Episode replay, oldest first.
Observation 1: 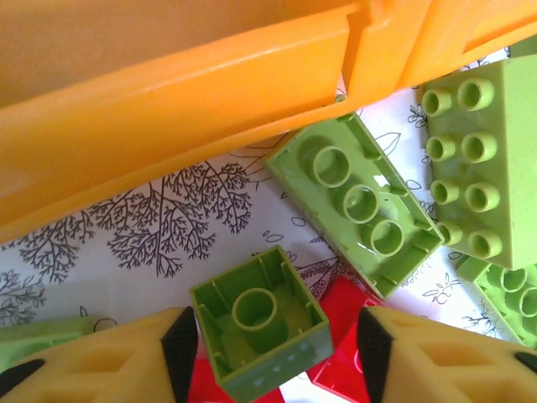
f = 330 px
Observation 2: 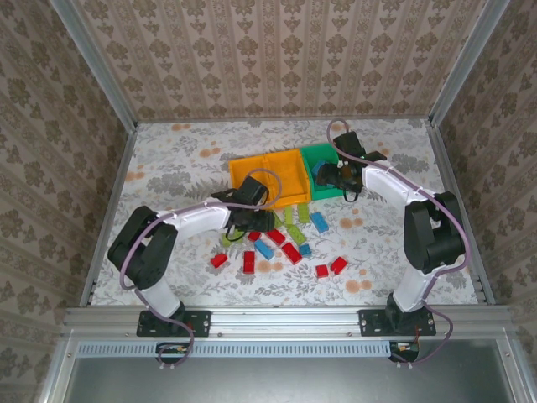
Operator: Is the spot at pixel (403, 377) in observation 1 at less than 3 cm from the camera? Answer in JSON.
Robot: {"value": false}
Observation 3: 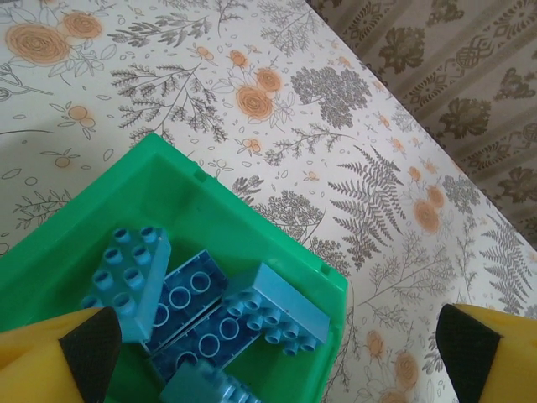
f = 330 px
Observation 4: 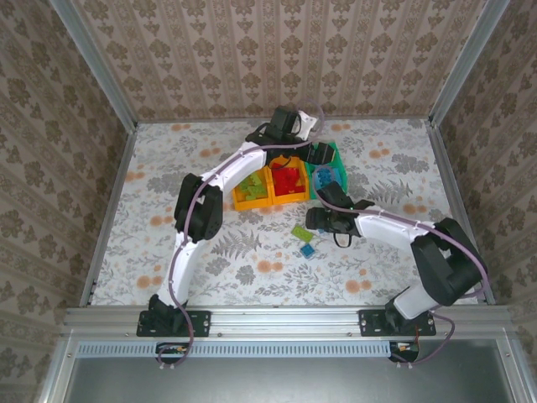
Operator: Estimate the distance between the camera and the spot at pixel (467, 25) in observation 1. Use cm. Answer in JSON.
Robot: {"value_cm": 7.4}
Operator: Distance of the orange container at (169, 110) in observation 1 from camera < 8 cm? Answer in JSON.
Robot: {"value": true}
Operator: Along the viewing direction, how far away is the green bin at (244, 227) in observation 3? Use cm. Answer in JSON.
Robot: {"value_cm": 18.3}
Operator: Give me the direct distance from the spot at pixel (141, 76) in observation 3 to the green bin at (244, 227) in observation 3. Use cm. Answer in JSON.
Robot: {"value_cm": 18.4}
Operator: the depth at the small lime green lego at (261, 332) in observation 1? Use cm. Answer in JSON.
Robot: {"value_cm": 8.9}
